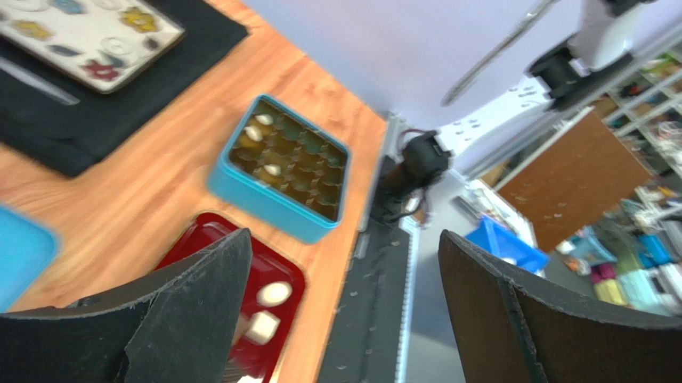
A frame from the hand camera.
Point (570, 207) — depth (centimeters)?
Roughly 240.2 centimeters.
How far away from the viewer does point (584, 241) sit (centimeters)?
It's 333.8 centimeters away.
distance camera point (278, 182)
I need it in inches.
That's 18.9 inches.
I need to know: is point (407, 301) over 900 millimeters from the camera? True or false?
false
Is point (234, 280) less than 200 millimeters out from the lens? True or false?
true
